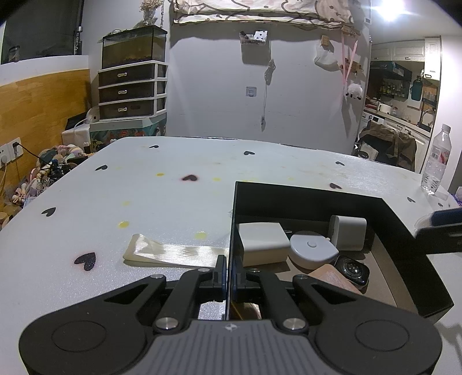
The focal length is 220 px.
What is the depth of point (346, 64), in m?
0.839
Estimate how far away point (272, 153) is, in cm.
53.0
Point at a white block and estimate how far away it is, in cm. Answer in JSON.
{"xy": [265, 241], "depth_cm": 21.1}
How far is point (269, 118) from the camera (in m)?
1.087
